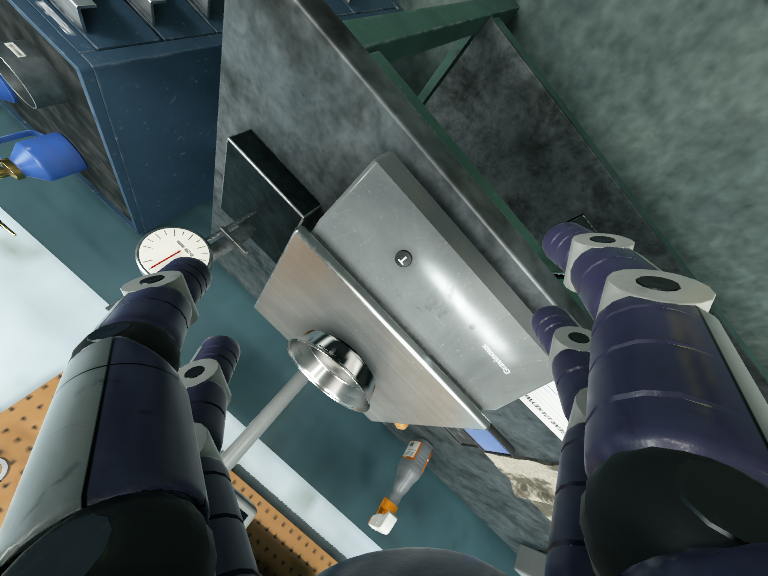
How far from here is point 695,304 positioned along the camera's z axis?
0.090 m

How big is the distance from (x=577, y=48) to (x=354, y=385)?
1.043 meters

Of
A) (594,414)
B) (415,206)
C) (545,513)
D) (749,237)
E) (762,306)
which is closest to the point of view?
(594,414)

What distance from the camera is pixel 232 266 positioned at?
0.781 metres

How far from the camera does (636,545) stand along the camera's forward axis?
0.044m

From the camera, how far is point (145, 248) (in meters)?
0.357

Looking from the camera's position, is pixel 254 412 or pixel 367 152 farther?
pixel 254 412

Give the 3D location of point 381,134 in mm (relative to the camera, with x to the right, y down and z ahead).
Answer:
(-3, -157, 305)

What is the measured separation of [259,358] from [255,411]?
0.132m

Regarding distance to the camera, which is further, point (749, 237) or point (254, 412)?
point (749, 237)

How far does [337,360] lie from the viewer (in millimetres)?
372

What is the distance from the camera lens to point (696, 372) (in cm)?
6.4

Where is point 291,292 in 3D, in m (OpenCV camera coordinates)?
(-0.128, 0.006, 0.414)

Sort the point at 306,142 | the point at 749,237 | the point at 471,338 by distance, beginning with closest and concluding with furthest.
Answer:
the point at 471,338
the point at 306,142
the point at 749,237

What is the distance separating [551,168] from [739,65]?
0.428m

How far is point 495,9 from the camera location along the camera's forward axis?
2.334ft

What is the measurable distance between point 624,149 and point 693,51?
0.234 meters

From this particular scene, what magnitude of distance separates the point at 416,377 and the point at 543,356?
0.469ft

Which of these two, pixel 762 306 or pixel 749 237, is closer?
pixel 749 237

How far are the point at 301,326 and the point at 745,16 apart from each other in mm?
1128

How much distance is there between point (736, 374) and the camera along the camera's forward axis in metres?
0.065

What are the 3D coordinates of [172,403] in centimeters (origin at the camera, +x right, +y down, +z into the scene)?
(-5.5, 3.0, 7.8)

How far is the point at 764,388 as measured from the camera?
0.854 m
